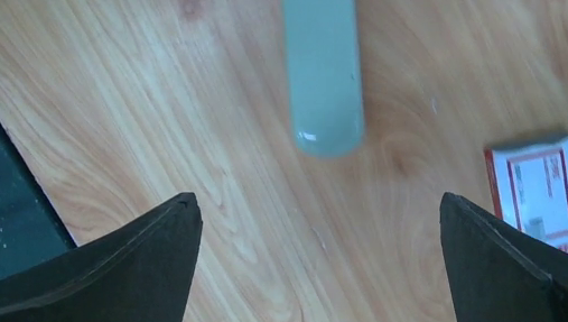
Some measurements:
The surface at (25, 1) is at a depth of 238 mm.
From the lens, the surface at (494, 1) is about 214 mm away.
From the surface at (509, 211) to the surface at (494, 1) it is 99 mm.
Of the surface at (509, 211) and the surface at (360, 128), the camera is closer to the surface at (360, 128).
